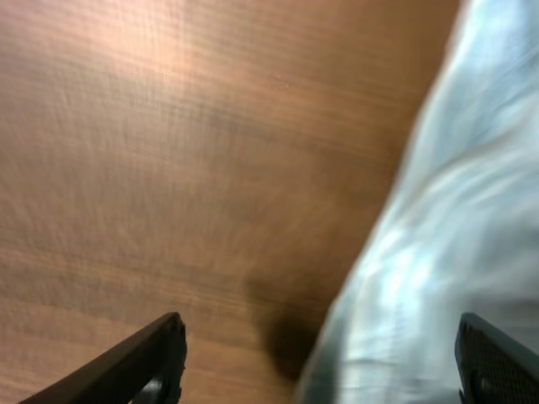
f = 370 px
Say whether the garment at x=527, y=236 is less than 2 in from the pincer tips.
nope

